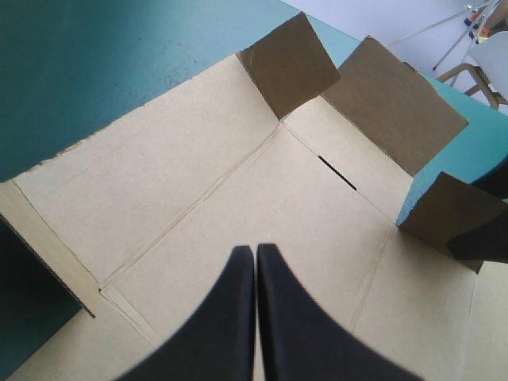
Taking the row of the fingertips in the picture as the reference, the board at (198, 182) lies above it.
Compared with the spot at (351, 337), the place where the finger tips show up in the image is higher.
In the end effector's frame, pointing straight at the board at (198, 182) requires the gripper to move down.
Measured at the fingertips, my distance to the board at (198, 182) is 25.5 cm.
